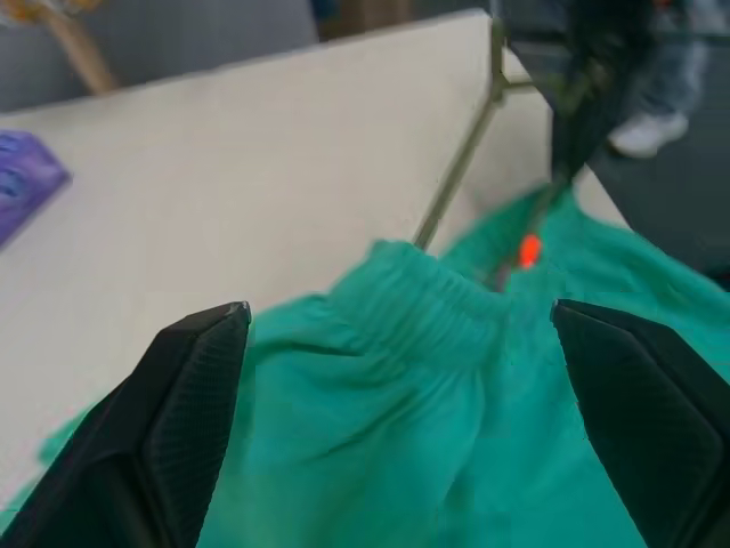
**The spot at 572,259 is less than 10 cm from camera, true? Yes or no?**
No.

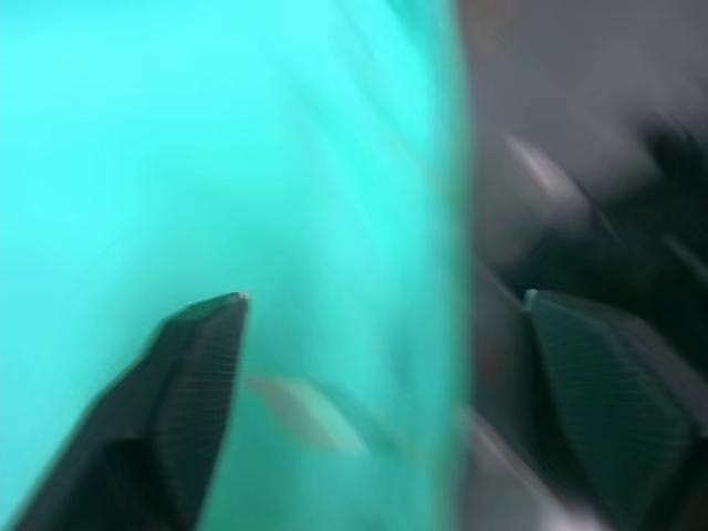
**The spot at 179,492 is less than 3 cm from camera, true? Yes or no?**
No.

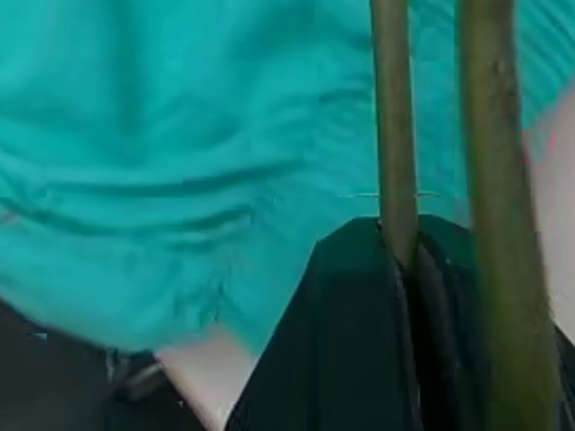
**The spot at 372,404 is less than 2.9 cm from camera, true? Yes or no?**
No.

